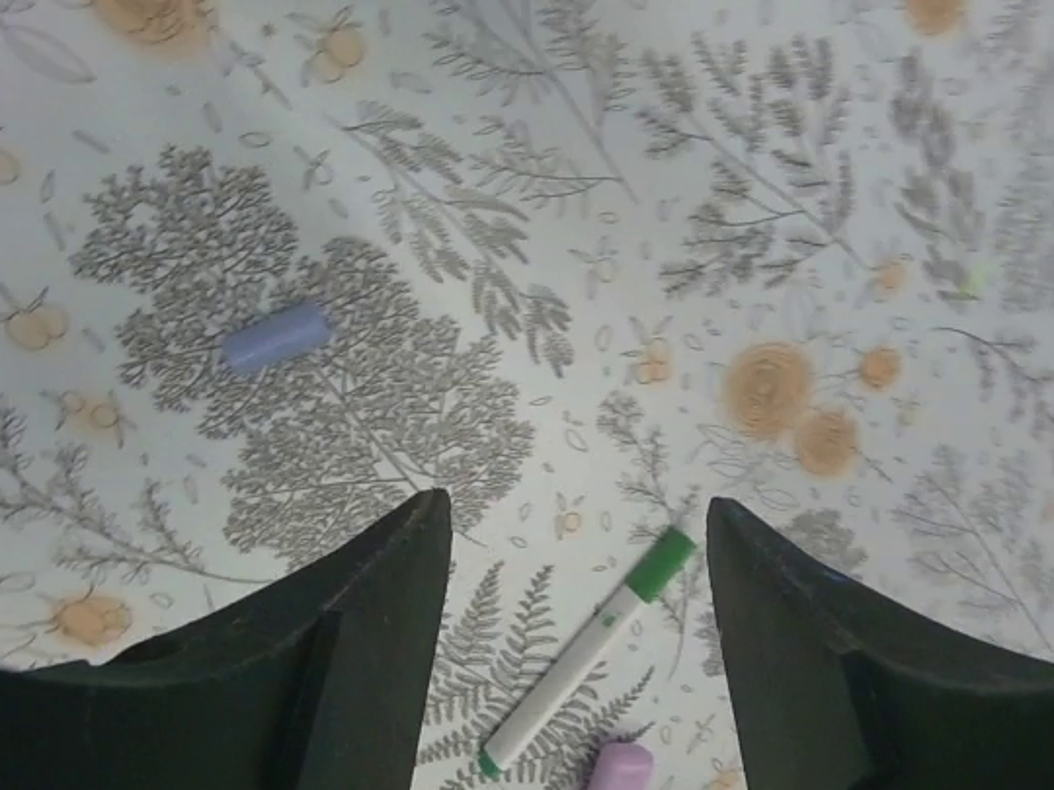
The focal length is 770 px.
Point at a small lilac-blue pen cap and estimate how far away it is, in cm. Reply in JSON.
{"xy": [291, 332], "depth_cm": 23.1}
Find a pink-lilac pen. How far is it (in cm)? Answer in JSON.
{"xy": [625, 765], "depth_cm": 31.0}
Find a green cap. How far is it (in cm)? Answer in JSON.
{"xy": [668, 553], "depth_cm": 30.1}
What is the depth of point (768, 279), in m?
0.291
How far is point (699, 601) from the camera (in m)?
0.322
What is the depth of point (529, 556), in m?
0.288
